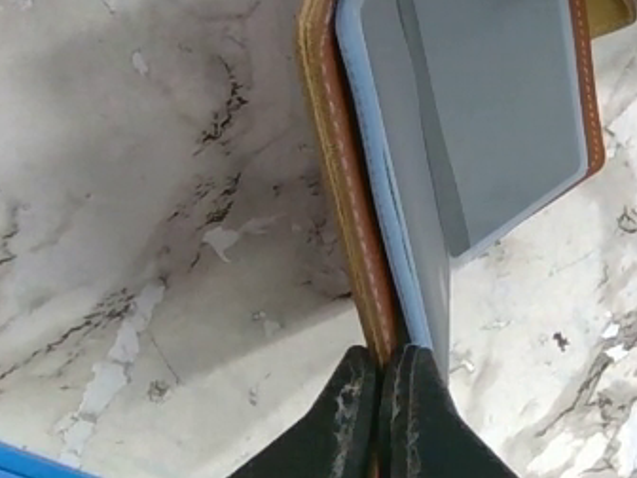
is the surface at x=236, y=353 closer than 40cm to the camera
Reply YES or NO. YES
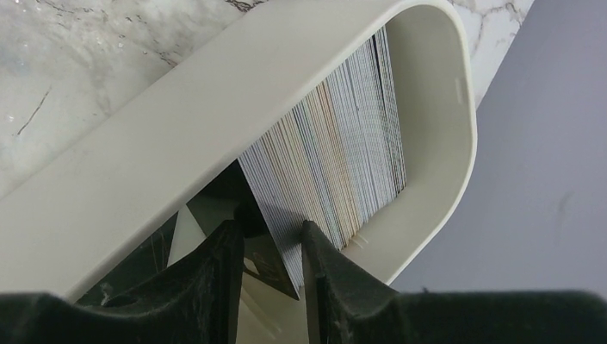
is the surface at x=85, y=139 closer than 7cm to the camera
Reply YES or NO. NO
